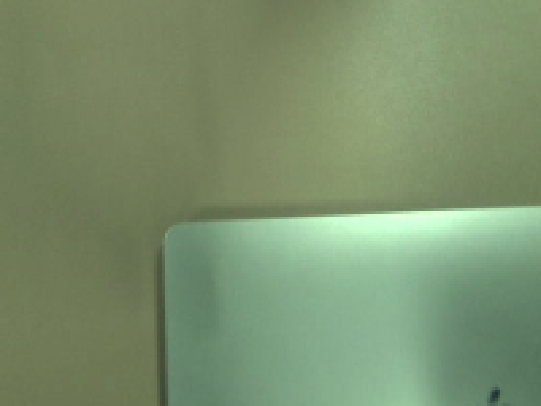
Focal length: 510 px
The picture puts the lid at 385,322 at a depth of 25.8 centimetres.
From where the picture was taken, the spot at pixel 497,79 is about 29.5 centimetres away.
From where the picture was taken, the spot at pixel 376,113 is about 28.8 centimetres away.
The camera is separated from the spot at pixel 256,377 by 25.1 centimetres.
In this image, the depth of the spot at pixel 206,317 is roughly 25.6 centimetres.
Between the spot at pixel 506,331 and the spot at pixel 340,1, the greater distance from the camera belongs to the spot at pixel 340,1.
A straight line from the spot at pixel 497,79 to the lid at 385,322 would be 15.5 centimetres long.
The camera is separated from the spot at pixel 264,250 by 26.3 centimetres.
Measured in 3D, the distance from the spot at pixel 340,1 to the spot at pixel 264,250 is 15.4 centimetres.
